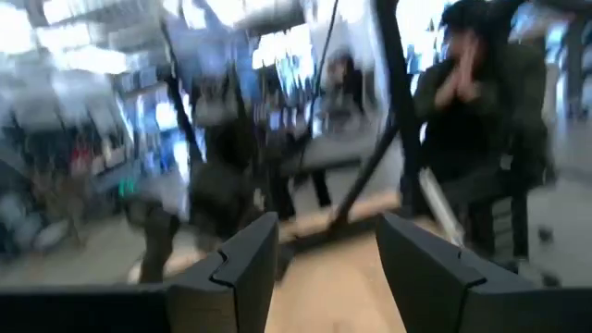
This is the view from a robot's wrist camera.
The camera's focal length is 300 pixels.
Depth estimate for the point at column 116, row 277, please.
2.68 m
distance camera the point at column 84, row 267
3.04 m
0.9 m: is the point at column 351, row 240 farther than that from the camera? True or false?
false
which is nearer, the point at column 555, row 306 or the point at column 70, row 189
the point at column 555, row 306
Tell me how far it is between the point at column 351, row 240 and the point at column 103, row 159.
4.60 m
How far away does the point at column 103, row 159 sit from the point where this was shot?
4.23 m
